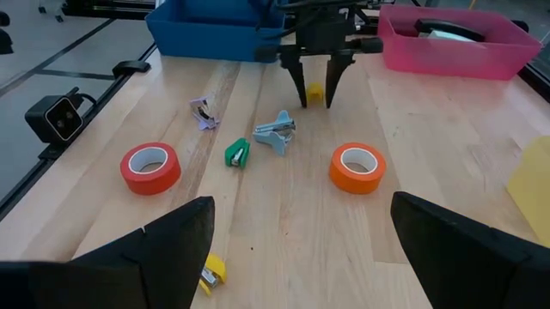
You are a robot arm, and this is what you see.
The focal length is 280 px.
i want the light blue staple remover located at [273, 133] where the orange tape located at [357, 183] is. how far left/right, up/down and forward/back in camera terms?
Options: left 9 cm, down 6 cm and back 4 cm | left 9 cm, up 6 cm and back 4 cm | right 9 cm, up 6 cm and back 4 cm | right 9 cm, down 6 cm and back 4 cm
right 9 cm, down 6 cm and back 4 cm
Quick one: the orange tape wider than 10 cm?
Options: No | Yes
No
